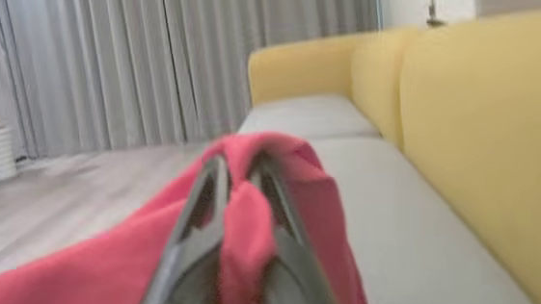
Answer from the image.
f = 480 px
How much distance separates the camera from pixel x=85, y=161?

Roughly 3.41 m.

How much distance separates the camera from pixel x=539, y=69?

Roughly 0.65 m.

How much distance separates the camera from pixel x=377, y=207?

Roughly 0.90 m.

